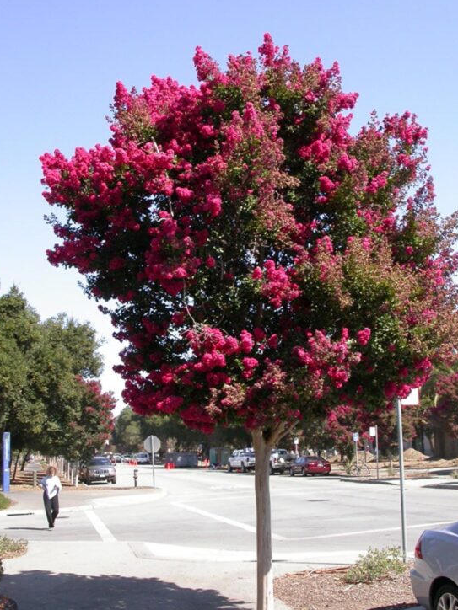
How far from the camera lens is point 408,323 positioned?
6.64 meters

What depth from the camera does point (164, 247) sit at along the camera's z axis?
6260mm

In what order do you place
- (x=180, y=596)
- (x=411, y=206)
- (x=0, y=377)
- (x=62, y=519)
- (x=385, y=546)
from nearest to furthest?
(x=411, y=206) < (x=180, y=596) < (x=385, y=546) < (x=62, y=519) < (x=0, y=377)

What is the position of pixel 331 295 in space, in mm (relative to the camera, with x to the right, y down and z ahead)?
(864, -82, 6219)

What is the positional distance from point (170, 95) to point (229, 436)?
73.9 meters

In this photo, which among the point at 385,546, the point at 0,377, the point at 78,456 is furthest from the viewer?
the point at 78,456

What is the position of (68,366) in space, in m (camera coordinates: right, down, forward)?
(-7.55, 2.88, 34.64)

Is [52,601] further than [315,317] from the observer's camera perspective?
Yes

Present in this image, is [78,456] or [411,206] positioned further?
[78,456]

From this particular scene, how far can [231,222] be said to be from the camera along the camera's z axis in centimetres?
659

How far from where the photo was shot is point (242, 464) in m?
59.6

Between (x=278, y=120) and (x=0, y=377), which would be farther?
(x=0, y=377)

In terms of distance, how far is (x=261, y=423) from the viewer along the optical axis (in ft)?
20.3

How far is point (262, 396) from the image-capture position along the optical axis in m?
6.14

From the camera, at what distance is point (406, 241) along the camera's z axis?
7224mm

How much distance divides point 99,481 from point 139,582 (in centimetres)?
3482

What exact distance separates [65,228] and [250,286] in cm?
196

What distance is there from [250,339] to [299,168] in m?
2.00

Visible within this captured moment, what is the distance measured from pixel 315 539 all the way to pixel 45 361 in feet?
70.9

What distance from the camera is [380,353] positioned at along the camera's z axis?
646cm

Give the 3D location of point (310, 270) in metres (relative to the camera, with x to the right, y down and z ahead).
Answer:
(0.71, -0.30, 6.34)

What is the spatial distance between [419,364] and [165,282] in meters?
2.46

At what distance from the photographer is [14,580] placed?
33.0 ft
